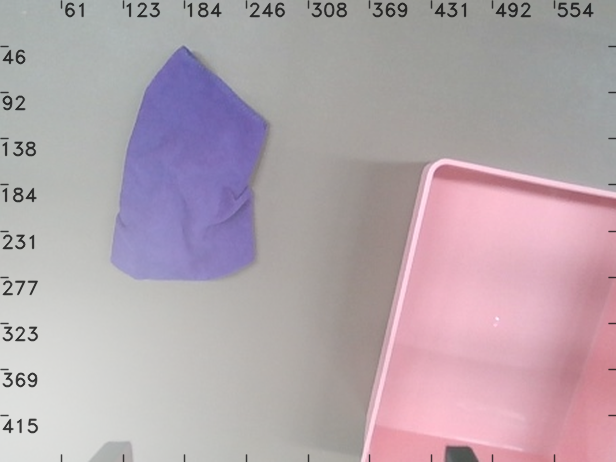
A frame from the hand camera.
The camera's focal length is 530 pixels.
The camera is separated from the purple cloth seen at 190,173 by 0.537 m.
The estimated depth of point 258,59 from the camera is 0.521 m.
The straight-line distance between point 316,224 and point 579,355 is 0.317 m.
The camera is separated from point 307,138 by 0.532 m.
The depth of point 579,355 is 0.549 m.
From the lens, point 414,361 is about 0.566 m away.
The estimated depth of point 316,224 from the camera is 0.549 m.
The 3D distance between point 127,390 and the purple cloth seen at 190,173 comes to 0.268 m.
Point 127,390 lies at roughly 0.608 m from the camera.
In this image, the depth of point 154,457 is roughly 0.624 m.
